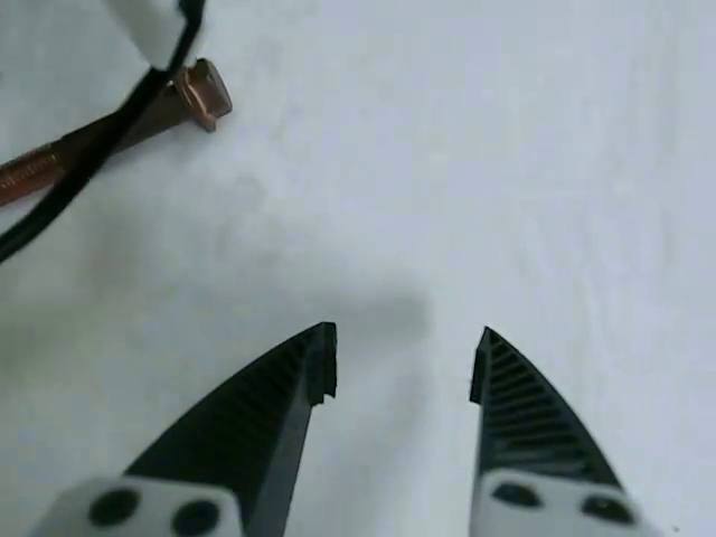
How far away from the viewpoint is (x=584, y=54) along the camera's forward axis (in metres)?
0.15

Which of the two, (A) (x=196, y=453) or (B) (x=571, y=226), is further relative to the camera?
(B) (x=571, y=226)

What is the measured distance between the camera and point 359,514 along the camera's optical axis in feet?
0.47

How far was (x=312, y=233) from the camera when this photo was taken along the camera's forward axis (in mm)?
148

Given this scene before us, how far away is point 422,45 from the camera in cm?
15.0

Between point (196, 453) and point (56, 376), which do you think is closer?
point (196, 453)

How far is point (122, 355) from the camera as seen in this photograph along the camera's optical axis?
0.14 m

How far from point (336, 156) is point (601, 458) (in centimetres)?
10.3

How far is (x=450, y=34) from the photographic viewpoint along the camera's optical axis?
0.15 metres

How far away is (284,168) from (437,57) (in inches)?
2.21

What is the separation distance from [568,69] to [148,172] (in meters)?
0.13

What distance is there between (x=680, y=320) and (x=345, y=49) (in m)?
0.13

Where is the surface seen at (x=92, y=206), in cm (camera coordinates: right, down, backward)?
(-8.0, -1.8, -14.7)

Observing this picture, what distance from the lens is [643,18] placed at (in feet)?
0.49

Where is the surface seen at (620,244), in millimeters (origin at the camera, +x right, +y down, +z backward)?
(74, -7, -149)

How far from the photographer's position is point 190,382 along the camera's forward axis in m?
0.14

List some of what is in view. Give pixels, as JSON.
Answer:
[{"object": "cable", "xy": [122, 125]}]
